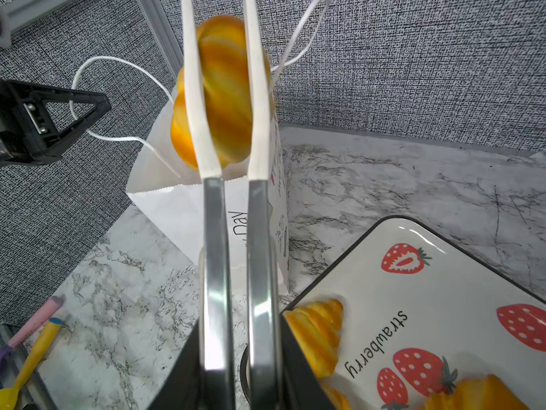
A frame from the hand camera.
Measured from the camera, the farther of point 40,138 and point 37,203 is point 37,203.
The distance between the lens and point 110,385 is 0.351 meters.
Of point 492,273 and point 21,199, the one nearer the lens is point 492,273.
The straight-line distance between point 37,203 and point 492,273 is 0.832 meters.
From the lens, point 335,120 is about 0.600 meters away.
